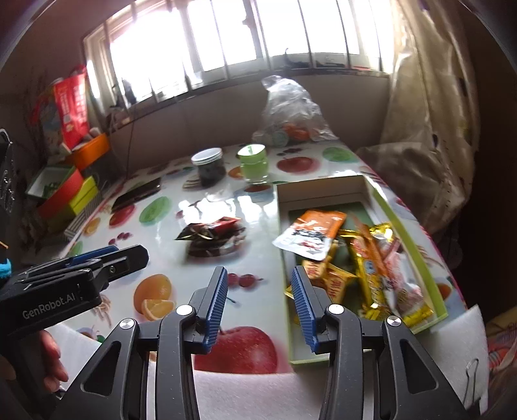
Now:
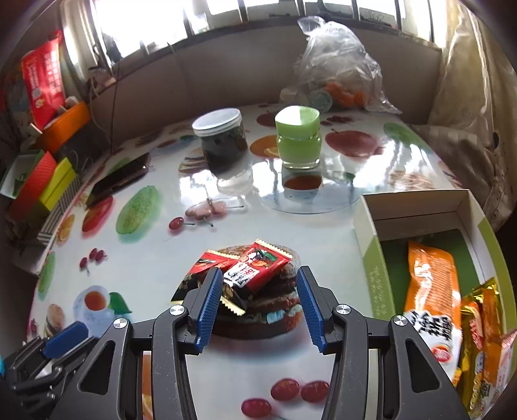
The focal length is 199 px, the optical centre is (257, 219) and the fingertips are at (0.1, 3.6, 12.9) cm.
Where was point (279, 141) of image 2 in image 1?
[242, 166]
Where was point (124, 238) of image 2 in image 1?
[145, 224]
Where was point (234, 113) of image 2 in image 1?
[218, 150]
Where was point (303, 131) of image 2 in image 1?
[254, 158]
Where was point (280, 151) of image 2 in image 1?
[244, 173]
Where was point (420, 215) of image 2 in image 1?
[328, 196]
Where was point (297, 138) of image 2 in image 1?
[251, 163]
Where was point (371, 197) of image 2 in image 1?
[283, 186]
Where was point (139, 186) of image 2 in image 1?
[155, 197]
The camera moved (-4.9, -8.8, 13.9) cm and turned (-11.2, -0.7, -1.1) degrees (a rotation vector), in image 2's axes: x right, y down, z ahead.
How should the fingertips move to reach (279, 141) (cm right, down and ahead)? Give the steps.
In image 1: (242, 166)
Lens distortion: too large to triangulate
Estimated depth ≈ 21.8 cm
Right of the camera ≈ 2.6 cm
Down from the camera ≈ -9.2 cm
Offset = (right, down, depth) - fingertips = (2.6, -9.2, 21.8) - (0.1, 3.6, 12.9) = (2.5, -12.8, 8.9) cm
Between the fingers? no
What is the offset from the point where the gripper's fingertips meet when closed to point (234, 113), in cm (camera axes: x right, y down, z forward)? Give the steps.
In image 1: (218, 150)
Lens distortion: too large to triangulate
Estimated depth ≈ 24.2 cm
Right of the camera ≈ -3.2 cm
Down from the camera ≈ -14.5 cm
Offset = (right, down, depth) - fingertips = (-3.2, -14.5, 24.2) - (0.1, 3.6, 12.9) = (-3.3, -18.1, 11.3) cm
Between the fingers? no
